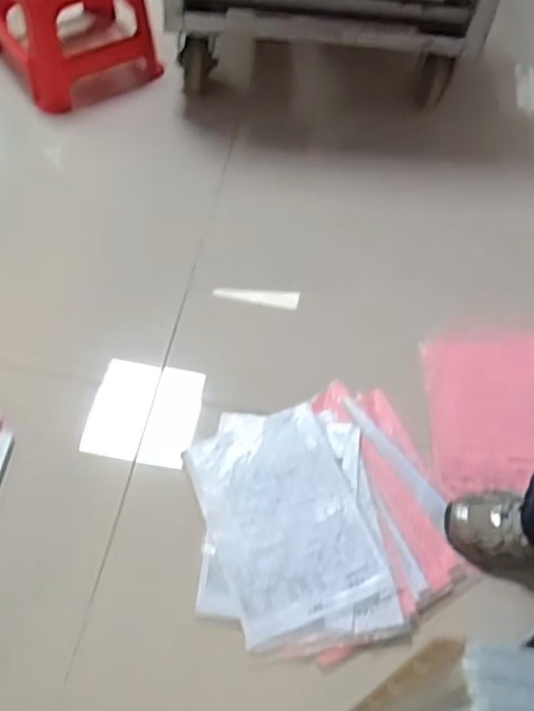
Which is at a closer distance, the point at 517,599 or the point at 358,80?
the point at 517,599

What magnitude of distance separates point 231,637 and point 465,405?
0.509m

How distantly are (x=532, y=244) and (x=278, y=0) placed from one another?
78.1 cm

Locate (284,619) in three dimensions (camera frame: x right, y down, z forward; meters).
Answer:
(0.024, 0.353, 0.929)

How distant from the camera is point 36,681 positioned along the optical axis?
34.07 inches

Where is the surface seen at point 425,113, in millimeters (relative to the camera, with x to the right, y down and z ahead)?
(359, -546, 1552)

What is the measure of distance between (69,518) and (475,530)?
0.607 metres

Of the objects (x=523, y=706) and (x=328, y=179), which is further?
(x=328, y=179)

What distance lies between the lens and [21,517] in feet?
3.369

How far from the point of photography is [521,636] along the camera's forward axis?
3.044ft

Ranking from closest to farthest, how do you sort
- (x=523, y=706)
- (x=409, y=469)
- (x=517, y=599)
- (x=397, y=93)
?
(x=523, y=706) < (x=517, y=599) < (x=409, y=469) < (x=397, y=93)

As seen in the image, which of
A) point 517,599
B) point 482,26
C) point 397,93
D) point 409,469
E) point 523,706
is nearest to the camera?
point 523,706

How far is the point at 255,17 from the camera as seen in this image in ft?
4.315

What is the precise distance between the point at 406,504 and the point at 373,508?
0.053 meters

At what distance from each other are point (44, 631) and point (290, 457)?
41.1cm

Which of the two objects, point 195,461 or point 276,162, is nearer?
point 195,461

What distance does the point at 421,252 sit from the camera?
5.378ft

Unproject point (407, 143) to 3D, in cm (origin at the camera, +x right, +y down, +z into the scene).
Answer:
(33.6, -50.7, 164.1)

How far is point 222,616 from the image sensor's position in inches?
36.46

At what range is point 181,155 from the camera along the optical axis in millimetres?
1456

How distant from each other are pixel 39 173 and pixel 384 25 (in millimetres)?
783

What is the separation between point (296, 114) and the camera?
1.561 m

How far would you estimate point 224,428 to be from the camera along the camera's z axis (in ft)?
3.492
